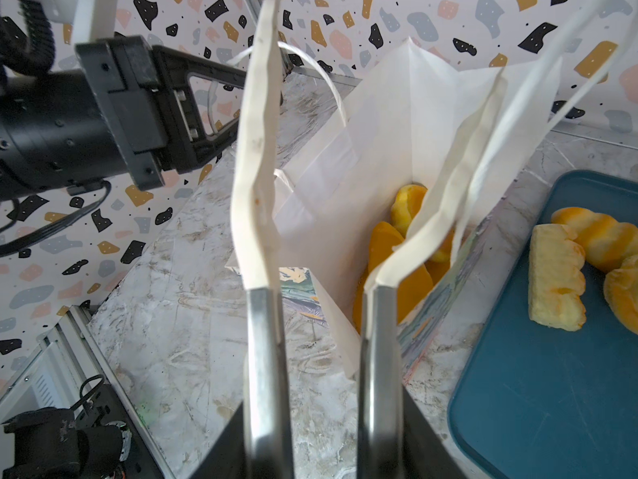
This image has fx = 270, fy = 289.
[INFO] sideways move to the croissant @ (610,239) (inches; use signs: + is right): 12.8
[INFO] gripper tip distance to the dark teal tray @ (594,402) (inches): 13.9
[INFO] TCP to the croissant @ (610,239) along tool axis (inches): 8.2
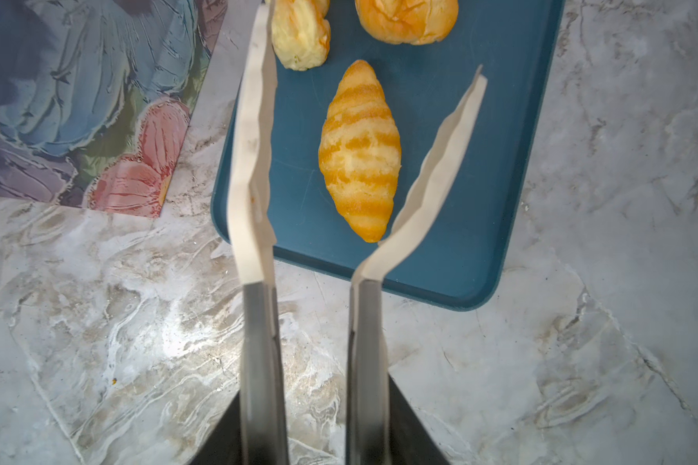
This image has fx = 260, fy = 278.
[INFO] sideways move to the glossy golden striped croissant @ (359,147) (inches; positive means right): 1.3
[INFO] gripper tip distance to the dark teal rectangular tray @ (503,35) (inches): 12.8
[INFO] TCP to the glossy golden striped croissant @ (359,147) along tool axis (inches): 5.7
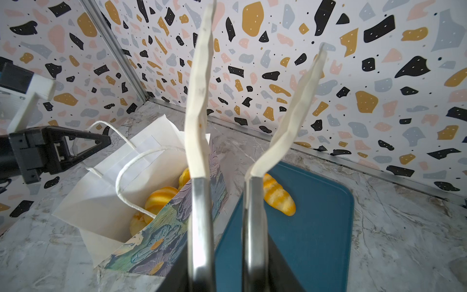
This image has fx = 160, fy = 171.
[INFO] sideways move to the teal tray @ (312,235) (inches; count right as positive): 8.0
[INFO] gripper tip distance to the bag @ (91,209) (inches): 10.8
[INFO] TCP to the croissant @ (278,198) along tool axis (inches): 10.0
